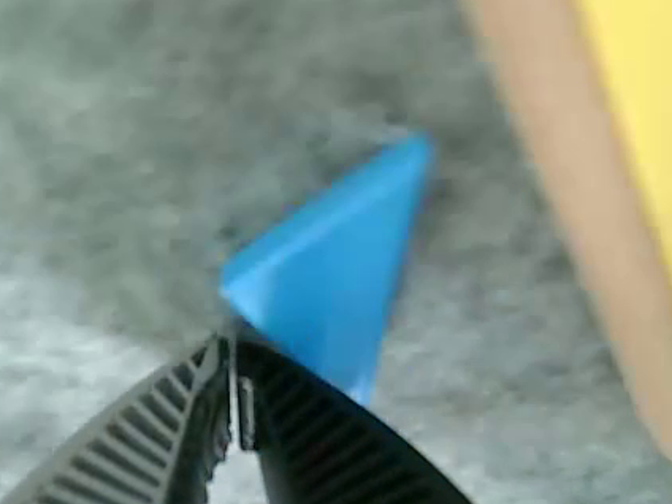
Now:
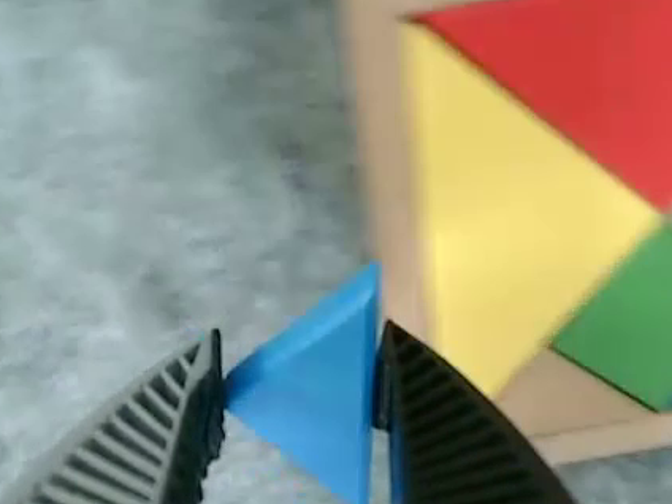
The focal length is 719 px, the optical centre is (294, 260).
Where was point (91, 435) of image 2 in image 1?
on the gripper
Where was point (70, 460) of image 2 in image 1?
on the gripper
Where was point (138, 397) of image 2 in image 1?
on the gripper
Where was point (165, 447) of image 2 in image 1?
on the gripper
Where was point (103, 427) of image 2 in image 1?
on the gripper
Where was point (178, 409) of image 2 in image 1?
on the gripper
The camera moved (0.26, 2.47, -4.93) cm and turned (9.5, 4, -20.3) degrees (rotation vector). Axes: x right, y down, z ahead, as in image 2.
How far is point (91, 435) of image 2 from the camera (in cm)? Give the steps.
In image 1: it moves with the camera, so can't triangulate
Estimated depth ≈ 9.9 cm
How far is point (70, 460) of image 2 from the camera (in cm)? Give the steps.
In image 1: it moves with the camera, so can't triangulate
Estimated depth ≈ 9.4 cm
